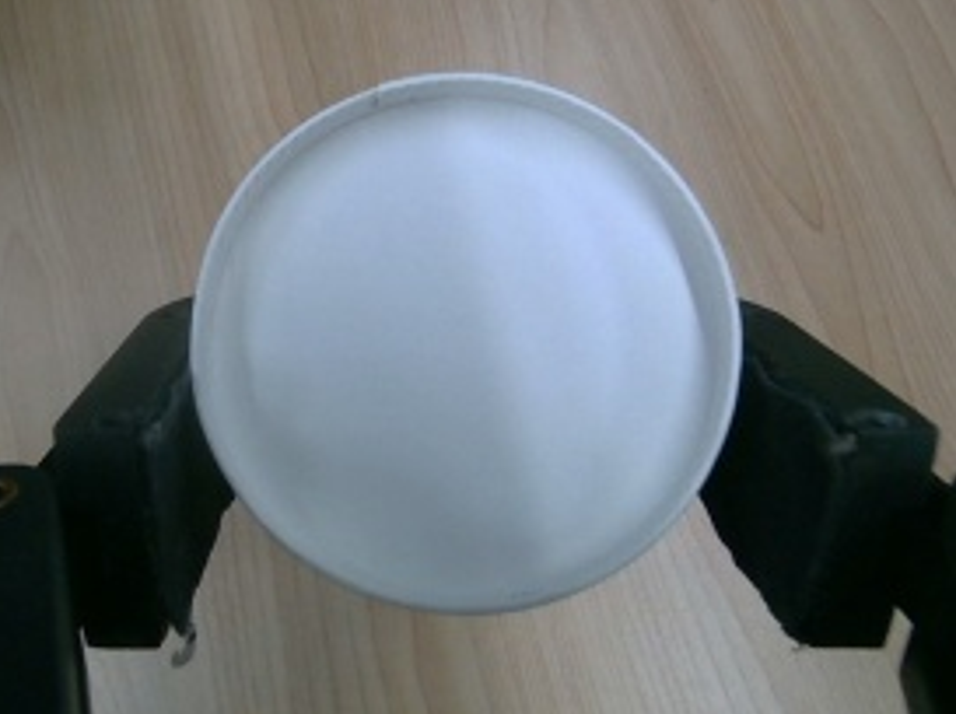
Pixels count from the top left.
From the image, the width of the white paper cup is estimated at 0.05 m.
